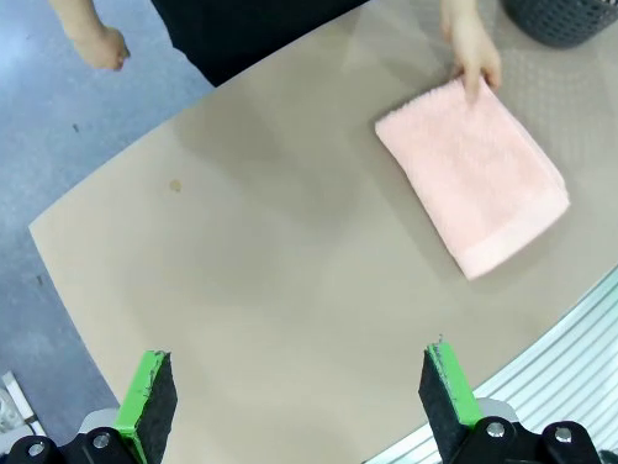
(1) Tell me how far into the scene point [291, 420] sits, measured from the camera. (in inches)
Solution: 24.1
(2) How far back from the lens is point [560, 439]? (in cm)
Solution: 8.3
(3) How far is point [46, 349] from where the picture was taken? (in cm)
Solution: 150.8
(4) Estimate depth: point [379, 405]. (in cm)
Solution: 61.2
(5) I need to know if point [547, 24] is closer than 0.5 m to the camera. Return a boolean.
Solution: false
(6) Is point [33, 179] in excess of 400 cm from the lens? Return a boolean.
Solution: false
